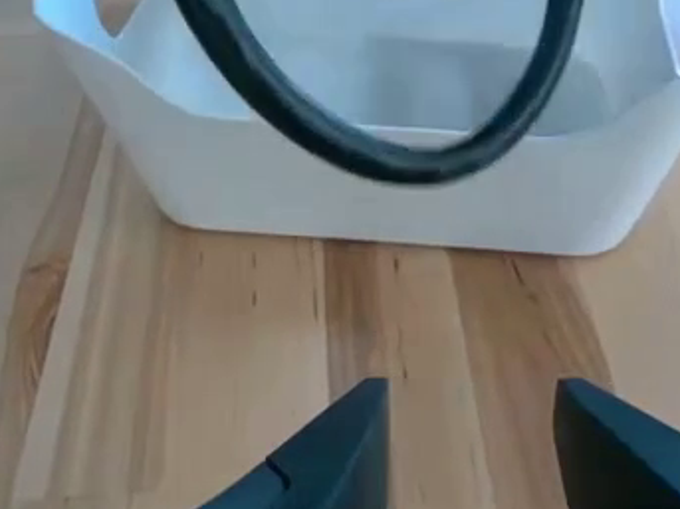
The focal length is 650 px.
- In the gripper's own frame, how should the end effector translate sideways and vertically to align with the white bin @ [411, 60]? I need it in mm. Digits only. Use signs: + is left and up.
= 16, 53
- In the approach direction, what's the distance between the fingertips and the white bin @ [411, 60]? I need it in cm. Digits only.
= 21.6
